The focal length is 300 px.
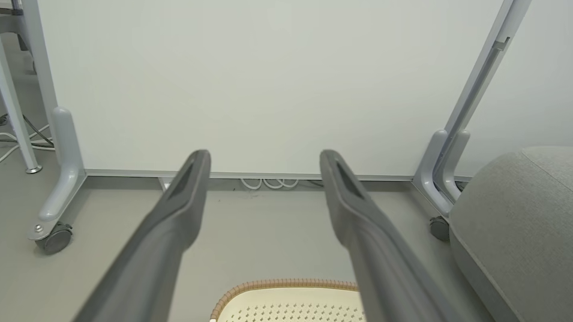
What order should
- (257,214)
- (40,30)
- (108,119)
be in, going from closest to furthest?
1. (40,30)
2. (108,119)
3. (257,214)

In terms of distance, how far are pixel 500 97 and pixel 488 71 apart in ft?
0.345

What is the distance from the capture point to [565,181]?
48.2cm

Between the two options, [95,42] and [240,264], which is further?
[240,264]

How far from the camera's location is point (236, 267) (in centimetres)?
64.0

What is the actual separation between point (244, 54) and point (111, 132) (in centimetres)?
35.4

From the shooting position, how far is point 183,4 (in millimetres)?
523

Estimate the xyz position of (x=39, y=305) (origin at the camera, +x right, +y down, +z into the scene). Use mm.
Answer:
(-436, 257, 504)

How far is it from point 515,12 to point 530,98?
0.880ft

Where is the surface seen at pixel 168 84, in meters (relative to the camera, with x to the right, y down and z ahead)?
(-0.252, -0.164, 0.607)

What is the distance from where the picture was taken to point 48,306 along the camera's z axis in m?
0.506

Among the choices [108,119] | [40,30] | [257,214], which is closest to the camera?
[40,30]

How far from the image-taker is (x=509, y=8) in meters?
0.639

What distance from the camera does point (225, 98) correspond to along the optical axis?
2.126 feet

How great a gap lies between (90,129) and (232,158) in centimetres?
32.9

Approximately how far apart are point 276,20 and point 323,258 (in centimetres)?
53.4

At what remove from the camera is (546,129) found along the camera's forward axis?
882 mm

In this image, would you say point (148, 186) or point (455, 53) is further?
point (148, 186)

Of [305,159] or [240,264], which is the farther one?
[305,159]

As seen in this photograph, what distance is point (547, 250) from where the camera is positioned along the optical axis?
46.9 centimetres

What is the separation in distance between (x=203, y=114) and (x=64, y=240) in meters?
0.392

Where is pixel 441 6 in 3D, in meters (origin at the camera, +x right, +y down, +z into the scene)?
(0.332, -0.331, 0.612)

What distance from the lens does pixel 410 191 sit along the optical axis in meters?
0.969
